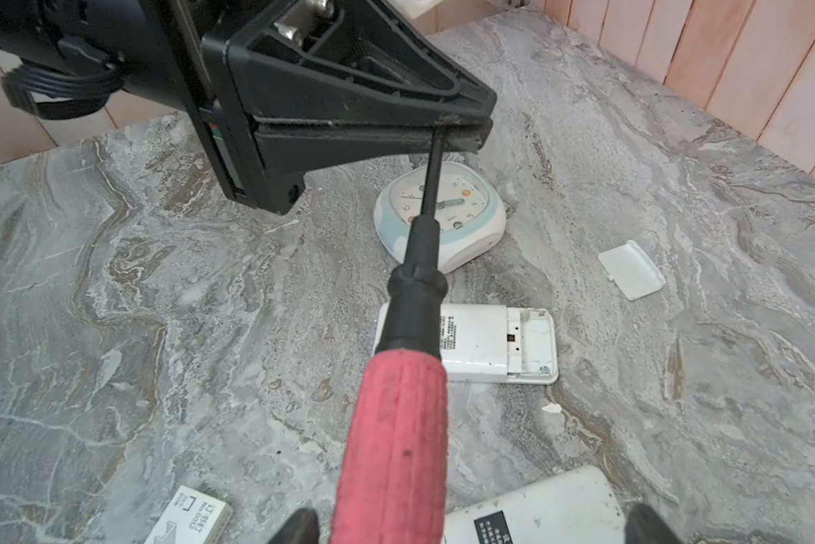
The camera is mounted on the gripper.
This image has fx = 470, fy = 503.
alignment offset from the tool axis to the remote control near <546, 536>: 4.4 centimeters to the right, then 15.1 centimeters down
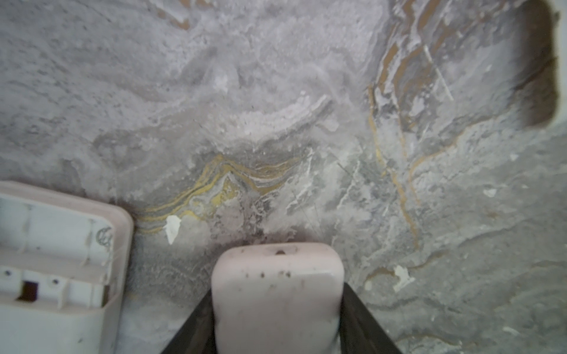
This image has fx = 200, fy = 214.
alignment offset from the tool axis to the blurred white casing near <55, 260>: 8.7 centimeters to the left, then 2.7 centimeters up
